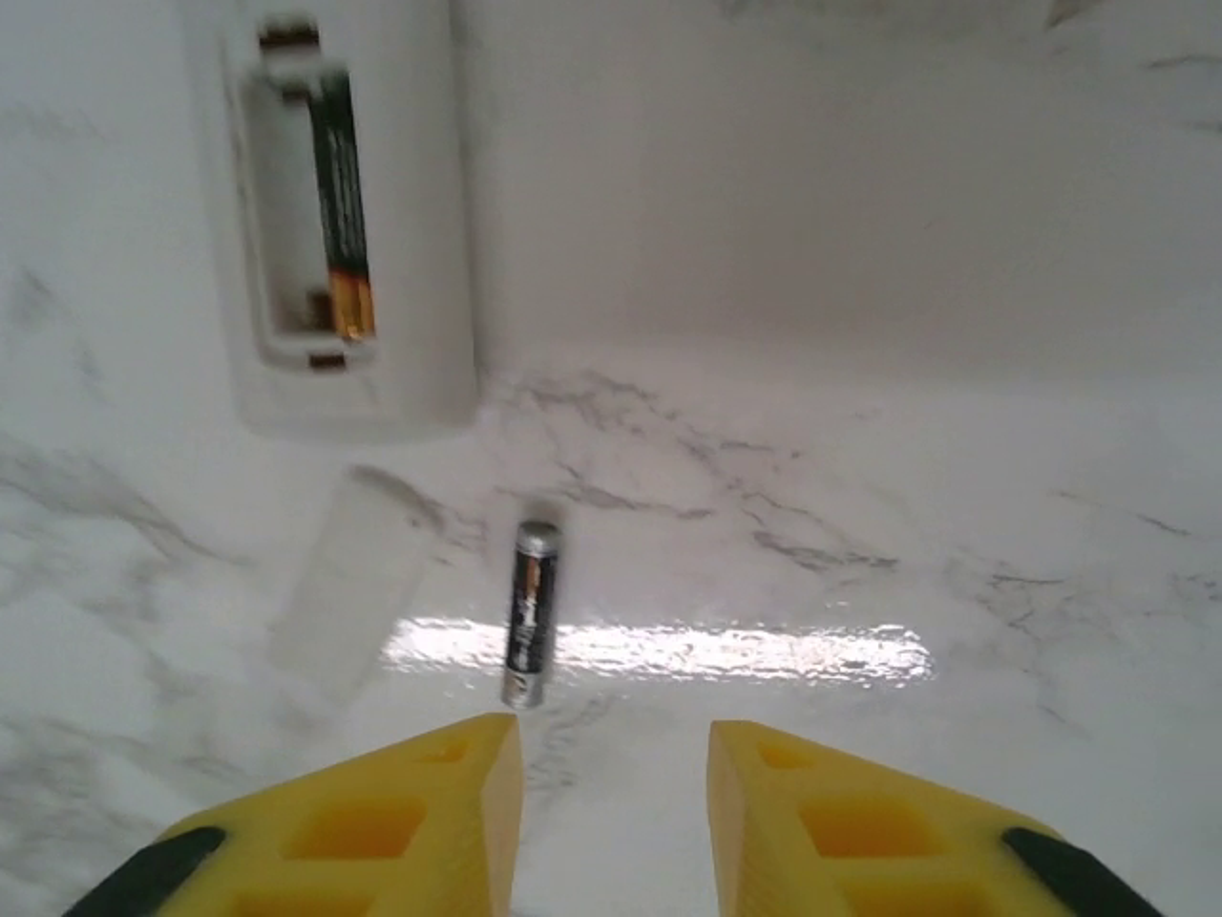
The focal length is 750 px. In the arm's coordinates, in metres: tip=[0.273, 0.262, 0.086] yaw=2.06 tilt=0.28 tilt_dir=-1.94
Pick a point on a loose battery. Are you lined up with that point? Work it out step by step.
Loose battery: at (533, 612)
Where the gripper would land: (678, 558)
Offset right in the picture ≈ -0.031 m
Offset up in the picture ≈ -0.013 m
Picture right, in the arm's axes = (cos(yaw), sin(yaw)) = (cos(2.06), sin(2.06)) = (-0.470, 0.883)
Picture up, in the arm's axes = (-sin(yaw), cos(yaw)) = (-0.883, -0.470)
Move = offset right × picture right + offset up × picture up = -0.031 × (-0.470, 0.883) + (-0.013) × (-0.883, -0.470) = (0.026, -0.021) m
Goal = tip + move = (0.273, 0.262) + (0.026, -0.021) = (0.299, 0.241) m
Distance to move = √(0.026² + (-0.021)²) = 0.033 m
Lined up (within 0.02 m)? 0.033 ≥ 0.02, so no
